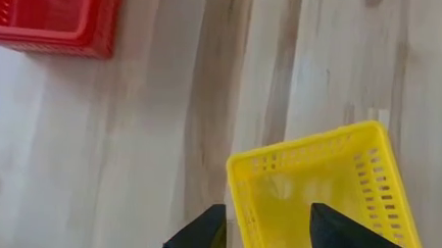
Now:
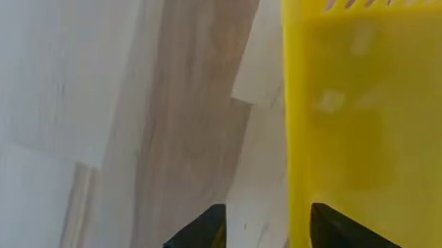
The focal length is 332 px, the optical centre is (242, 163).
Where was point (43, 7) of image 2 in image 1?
[131, 192]
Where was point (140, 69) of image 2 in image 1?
[177, 212]
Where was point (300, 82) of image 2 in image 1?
[253, 205]
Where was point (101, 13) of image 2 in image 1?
[157, 190]
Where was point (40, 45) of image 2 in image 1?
[129, 209]
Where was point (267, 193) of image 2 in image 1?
out of view
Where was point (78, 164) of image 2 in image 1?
out of view
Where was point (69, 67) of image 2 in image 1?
[143, 217]
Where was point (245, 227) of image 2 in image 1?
out of view
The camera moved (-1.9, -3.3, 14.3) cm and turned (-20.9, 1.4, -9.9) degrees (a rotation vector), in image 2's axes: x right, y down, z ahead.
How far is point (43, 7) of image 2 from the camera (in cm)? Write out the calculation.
Same point in image 1: (131, 192)
Lens distortion: small
Without the rotation = (131, 192) rotated by (20.9, -1.4, 9.9) degrees = (124, 47)
Disparity in x = 124 - 43 = 81 px
Pixels from centre = 124 - 242 = -118 px
Depth = (focal length · move right - pixels from centre · move ahead) / disparity = (332 · (-1.9) - (-118) · 14.3) / 81 = (-630.8 - (-1687.4)) / 81 = 1056.6 / 81 = 13.0 cm
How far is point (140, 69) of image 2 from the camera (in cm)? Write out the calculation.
Same point in image 1: (177, 212)
Lens distortion: small
Without the rotation = (177, 212) rotated by (20.9, -1.4, 9.9) degrees = (170, 77)
Disparity in x = 170 - 140 = 30 px
Pixels from centre = 170 - 242 = -72 px
Depth = (focal length · move right - pixels from centre · move ahead) / disparity = (332 · (-1.9) - (-72) · 14.3) / 30 = (-630.8 - (-1029.6)) / 30 = 398.8 / 30 = 13.3 cm
